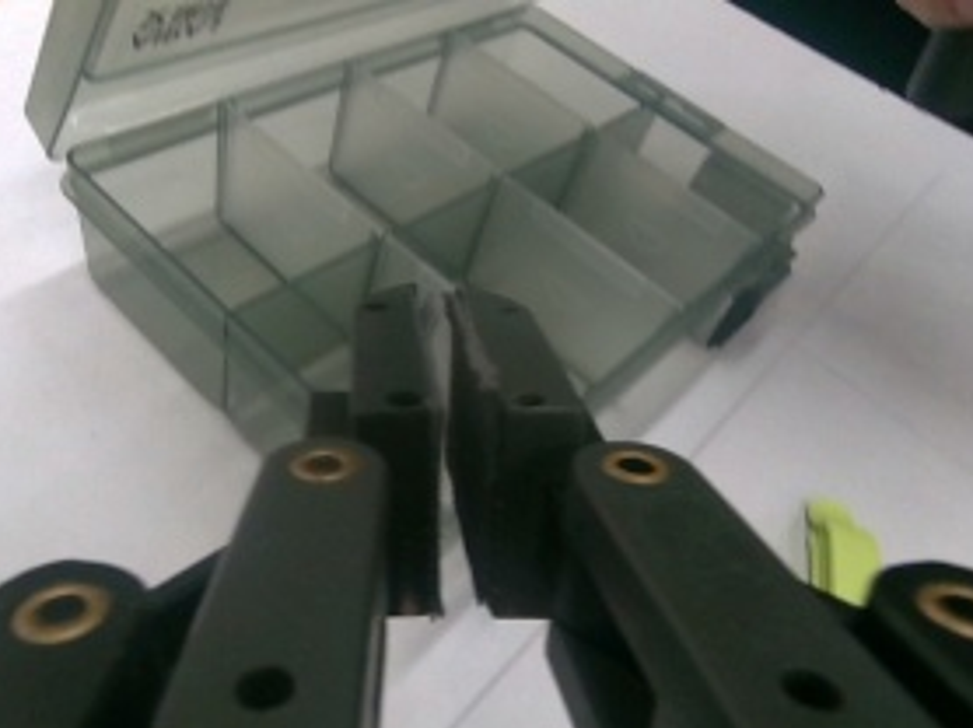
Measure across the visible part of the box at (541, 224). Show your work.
Actual size ≈ 20.9 cm
Opposite edges: (82, 224), (803, 224)
Size in pixels = 803 - 82 = 721 px
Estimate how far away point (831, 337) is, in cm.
27.0
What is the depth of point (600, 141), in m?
0.242
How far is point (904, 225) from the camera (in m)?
0.330
